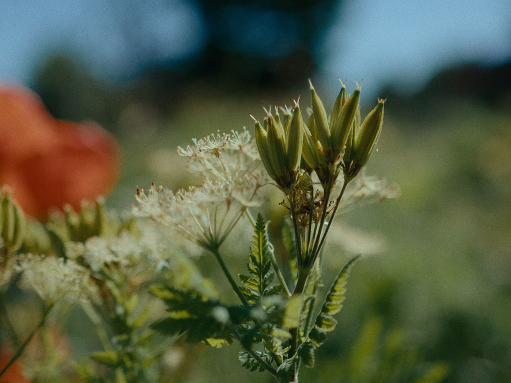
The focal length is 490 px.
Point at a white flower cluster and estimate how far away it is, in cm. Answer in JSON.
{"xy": [211, 195], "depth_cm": 15.8}
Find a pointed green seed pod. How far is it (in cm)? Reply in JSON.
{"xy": [294, 139], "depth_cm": 14.8}
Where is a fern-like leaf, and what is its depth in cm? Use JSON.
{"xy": [331, 306], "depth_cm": 15.0}
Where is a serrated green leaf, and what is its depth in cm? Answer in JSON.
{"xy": [259, 266], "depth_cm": 15.3}
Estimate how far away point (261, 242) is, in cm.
14.9
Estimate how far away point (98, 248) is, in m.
0.169
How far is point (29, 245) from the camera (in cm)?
20.2
